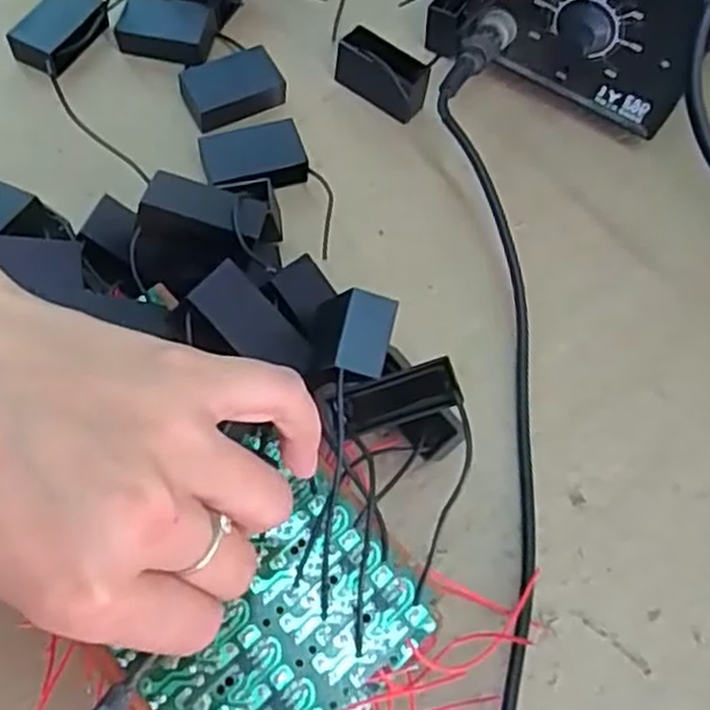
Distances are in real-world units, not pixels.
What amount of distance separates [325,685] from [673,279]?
246 millimetres

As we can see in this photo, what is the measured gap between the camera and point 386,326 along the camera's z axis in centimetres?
26.1

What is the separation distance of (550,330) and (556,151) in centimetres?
10.8

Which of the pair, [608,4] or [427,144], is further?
[427,144]

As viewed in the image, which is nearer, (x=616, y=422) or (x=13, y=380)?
(x=13, y=380)

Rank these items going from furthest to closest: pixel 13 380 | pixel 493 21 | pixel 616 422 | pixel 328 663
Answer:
pixel 493 21
pixel 616 422
pixel 328 663
pixel 13 380

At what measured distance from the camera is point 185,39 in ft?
1.243

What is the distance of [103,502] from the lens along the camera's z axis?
0.574 feet

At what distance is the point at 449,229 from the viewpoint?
14.42 inches

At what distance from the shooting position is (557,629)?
0.301 meters

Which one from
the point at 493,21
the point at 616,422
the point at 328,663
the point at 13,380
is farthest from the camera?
the point at 493,21

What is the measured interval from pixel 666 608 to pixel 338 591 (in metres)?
0.133

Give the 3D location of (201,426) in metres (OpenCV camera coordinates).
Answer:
(-0.040, 0.018, 0.199)

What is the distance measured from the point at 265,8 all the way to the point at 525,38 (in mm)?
149

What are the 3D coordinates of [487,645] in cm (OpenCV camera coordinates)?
(4.7, 10.2, 28.6)

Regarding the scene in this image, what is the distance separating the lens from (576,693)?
293 mm

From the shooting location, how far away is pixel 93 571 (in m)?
0.173

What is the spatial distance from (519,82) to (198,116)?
0.175 metres

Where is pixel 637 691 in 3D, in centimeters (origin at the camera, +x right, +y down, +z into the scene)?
(10.2, 12.0, 29.6)

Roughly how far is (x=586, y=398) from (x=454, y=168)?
0.130 meters

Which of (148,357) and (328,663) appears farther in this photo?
(328,663)

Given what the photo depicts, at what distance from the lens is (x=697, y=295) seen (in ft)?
1.206

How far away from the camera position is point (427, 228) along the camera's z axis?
1.202ft
